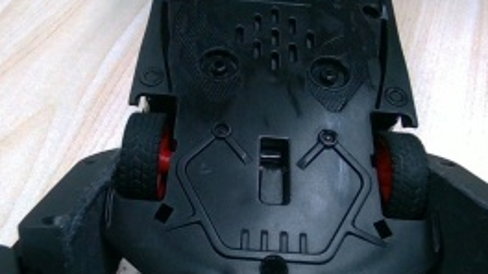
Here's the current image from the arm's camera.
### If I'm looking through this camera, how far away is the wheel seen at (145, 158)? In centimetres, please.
Around 7.8 cm.

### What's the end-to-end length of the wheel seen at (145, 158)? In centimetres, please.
I'd guess 1.8 cm.

